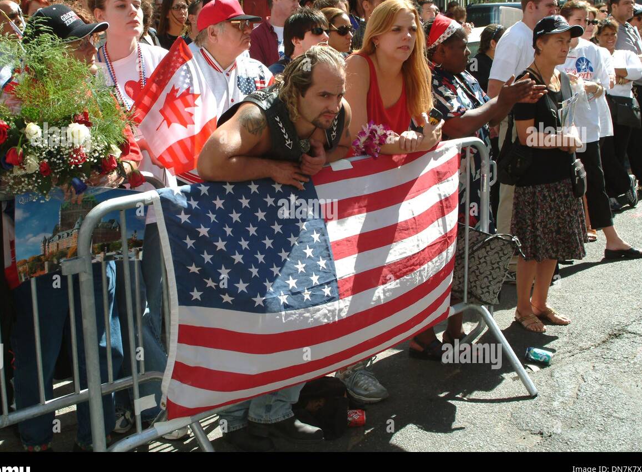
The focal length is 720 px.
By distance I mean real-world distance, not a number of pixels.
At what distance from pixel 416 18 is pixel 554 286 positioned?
3135 millimetres

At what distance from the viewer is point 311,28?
5374mm

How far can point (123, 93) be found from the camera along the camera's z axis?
424 centimetres

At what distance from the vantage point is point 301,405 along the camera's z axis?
4.17 m

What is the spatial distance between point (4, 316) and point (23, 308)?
157mm

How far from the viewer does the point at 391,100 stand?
14.7 ft

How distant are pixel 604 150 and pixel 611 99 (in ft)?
2.97

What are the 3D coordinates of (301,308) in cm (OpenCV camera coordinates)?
(-9, 34, 336)

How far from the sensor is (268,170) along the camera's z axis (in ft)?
11.0

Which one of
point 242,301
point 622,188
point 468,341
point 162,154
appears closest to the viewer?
point 242,301

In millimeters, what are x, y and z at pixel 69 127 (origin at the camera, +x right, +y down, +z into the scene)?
(-1111, -480, 3150)

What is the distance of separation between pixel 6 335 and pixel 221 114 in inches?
66.5

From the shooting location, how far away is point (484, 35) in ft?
27.3

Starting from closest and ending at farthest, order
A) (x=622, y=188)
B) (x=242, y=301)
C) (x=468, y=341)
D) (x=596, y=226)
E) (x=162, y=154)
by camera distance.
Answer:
(x=242, y=301), (x=162, y=154), (x=468, y=341), (x=596, y=226), (x=622, y=188)

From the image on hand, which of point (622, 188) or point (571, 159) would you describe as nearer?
point (571, 159)

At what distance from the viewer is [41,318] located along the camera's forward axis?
3617mm

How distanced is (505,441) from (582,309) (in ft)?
7.67

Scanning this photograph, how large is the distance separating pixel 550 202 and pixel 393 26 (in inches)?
78.5

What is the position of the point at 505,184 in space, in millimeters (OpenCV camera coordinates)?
(1586, -440, 6199)

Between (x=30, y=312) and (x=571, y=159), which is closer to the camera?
(x=30, y=312)

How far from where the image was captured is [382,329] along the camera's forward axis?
12.6 ft

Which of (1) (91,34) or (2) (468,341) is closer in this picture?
(1) (91,34)

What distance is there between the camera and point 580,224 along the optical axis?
18.1ft
